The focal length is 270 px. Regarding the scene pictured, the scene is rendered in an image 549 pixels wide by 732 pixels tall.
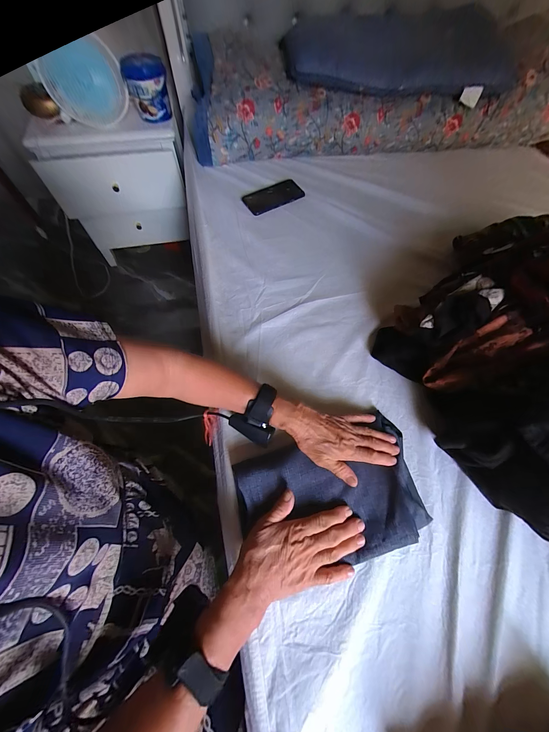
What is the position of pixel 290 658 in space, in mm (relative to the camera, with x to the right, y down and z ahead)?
(20, 354, 322)

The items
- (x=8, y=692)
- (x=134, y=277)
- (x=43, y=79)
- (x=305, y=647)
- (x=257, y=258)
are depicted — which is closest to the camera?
(x=8, y=692)

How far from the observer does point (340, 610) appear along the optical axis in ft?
1.123

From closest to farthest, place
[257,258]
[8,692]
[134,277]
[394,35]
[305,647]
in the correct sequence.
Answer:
1. [8,692]
2. [305,647]
3. [257,258]
4. [394,35]
5. [134,277]

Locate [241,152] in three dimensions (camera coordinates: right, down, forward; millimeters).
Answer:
(-90, -581, 726)

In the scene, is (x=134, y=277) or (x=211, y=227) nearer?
(x=211, y=227)

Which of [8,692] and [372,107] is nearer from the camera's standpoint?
[8,692]

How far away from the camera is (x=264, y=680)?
315mm

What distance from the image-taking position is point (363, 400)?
47.3cm

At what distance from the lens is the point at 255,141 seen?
2.293 feet

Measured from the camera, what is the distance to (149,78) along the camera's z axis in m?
0.725

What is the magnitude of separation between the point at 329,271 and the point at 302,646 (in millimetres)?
645

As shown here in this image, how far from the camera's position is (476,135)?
79.3 centimetres

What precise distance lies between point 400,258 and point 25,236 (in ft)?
5.662

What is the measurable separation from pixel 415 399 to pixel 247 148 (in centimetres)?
76.5

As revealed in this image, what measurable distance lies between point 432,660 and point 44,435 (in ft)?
1.618

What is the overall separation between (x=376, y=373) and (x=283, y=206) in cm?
50.0

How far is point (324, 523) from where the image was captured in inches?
13.36

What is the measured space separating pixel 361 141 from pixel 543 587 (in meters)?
1.027

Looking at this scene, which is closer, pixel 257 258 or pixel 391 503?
pixel 391 503

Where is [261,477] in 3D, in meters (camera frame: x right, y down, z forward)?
(-0.019, 0.156, 0.373)

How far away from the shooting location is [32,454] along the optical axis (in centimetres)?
21.4

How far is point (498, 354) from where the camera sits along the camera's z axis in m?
0.379
